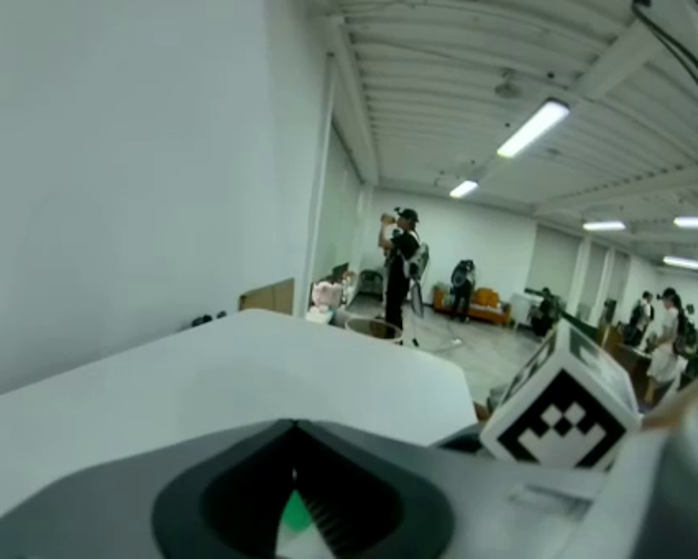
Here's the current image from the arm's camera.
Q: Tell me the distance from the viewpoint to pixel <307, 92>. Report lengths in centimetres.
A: 132.0cm
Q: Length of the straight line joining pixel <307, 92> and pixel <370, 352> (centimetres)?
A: 153.7cm
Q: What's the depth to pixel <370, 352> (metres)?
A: 0.555m
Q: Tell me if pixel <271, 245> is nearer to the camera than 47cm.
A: No
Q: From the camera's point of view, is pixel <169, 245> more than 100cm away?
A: No
